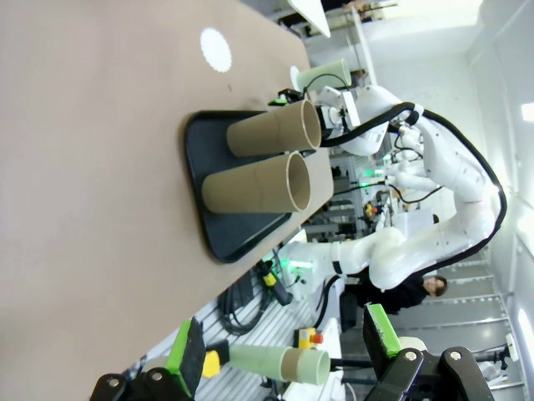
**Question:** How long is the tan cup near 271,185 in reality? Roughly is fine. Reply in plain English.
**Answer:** 7 inches, roughly.

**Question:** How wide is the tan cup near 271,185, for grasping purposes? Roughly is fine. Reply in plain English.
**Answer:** Roughly 3 inches.

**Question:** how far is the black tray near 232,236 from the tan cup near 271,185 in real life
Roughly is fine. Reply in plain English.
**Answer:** That's roughly 7 inches.

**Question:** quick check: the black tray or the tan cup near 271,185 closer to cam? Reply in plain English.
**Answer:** That's the tan cup.

